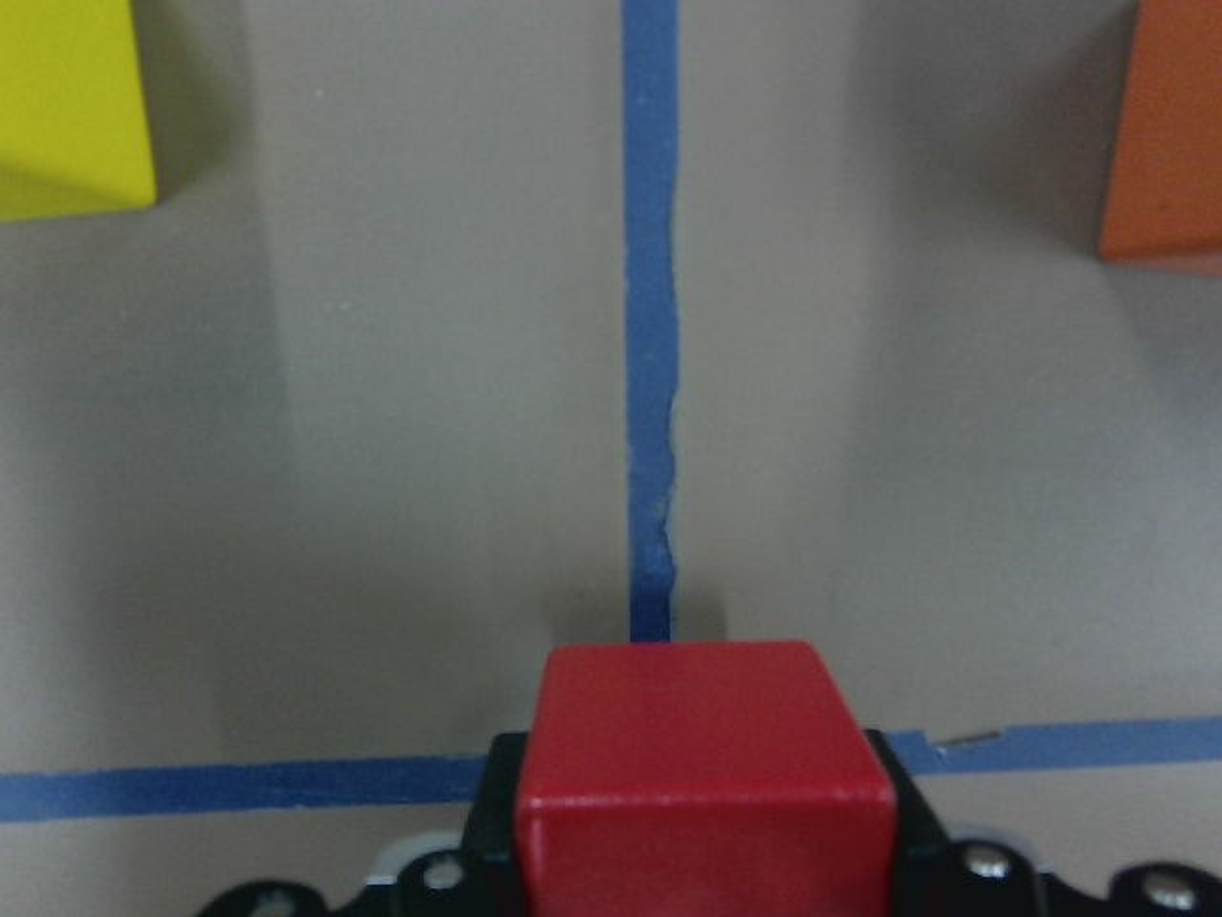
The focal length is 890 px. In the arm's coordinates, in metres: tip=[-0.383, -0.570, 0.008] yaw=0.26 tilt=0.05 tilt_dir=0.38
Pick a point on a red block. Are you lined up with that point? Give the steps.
Red block: at (707, 782)
Going straight down, the gripper lands at: (684, 779)
Gap right in the picture ≈ -0.001 m
Gap up in the picture ≈ 0.018 m
Picture right, in the arm's axes = (cos(yaw), sin(yaw)) = (cos(0.26), sin(0.26)) = (0.966, 0.257)
Picture up, in the arm's axes = (-sin(yaw), cos(yaw)) = (-0.257, 0.966)
Move = gap right * picture right + gap up * picture up = -0.001 * (0.966, 0.257) + 0.018 * (-0.257, 0.966) = (-0.006, 0.017) m
New position = tip + move = (-0.383, -0.570) + (-0.006, 0.017) = (-0.389, -0.553) m
Distance to move = sqrt((-0.006)^2 + 0.017^2) = 0.018 m
Lined up (within 0.02 m)? 0.018 < 0.02, so yes
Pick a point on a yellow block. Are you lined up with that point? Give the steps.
Yellow block: at (73, 125)
Going straight down, the gripper lands at: (684, 779)
Gap right in the picture ≈ -0.089 m
Gap up in the picture ≈ 0.110 m
Picture right, in the arm's axes = (cos(yaw), sin(yaw)) = (cos(0.26), sin(0.26)) = (0.966, 0.257)
Picture up, in the arm's axes = (-sin(yaw), cos(yaw)) = (-0.257, 0.966)
Move = gap right * picture right + gap up * picture up = -0.089 * (0.966, 0.257) + 0.110 * (-0.257, 0.966) = (-0.114, 0.083) m
New position = tip + move = (-0.383, -0.570) + (-0.114, 0.083) = (-0.497, -0.487) m
Distance to move = sqrt((-0.114)^2 + 0.083^2) = 0.141 m
Lined up (within 0.02 m)? 0.141 >= 0.02, so no
